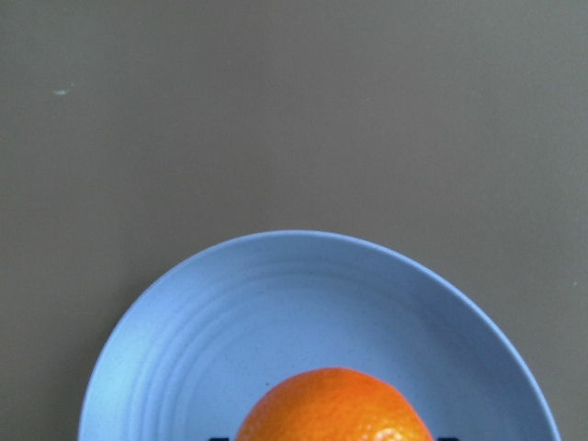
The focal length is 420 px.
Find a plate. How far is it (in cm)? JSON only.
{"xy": [275, 312], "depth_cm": 22.3}
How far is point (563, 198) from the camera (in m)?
0.204
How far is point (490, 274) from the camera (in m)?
0.208
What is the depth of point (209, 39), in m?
0.251
